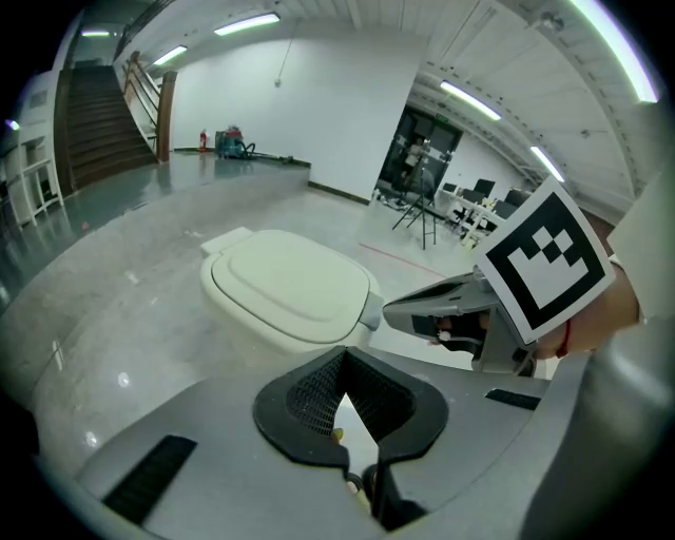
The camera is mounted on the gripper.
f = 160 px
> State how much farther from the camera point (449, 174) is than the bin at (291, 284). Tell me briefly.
by 10.5 feet
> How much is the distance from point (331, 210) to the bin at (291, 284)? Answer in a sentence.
I'd say 5.3 feet.
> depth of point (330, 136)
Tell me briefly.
About 6.1 feet from the camera.
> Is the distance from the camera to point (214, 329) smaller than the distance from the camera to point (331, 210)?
yes
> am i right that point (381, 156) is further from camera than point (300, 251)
yes
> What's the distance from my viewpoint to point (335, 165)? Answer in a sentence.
I'd say 6.8 feet.
